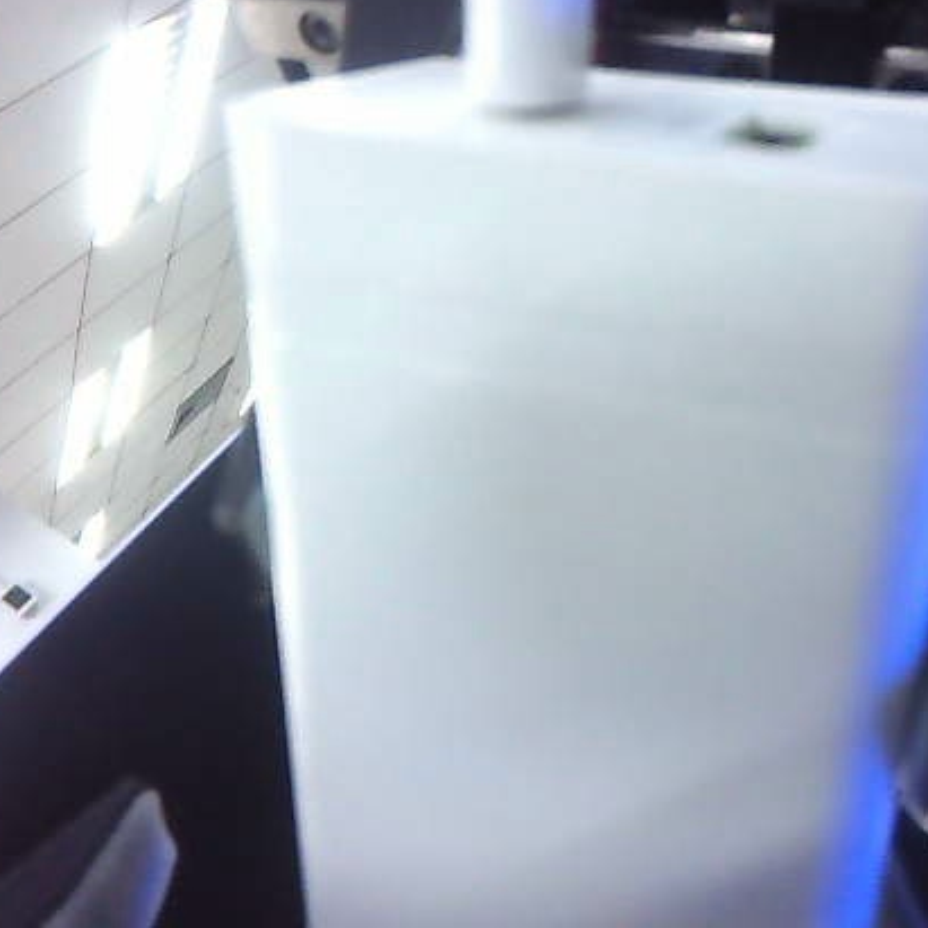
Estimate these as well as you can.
I'm trying to aim at the white rectangular plastic charger at (617, 373) — tell me the sideways and up/down shift. No need to be exact. Use a full sentence.
Depth aside, aligning with the white rectangular plastic charger at (617, 373) needs a move of 10mm to the right and 53mm up.

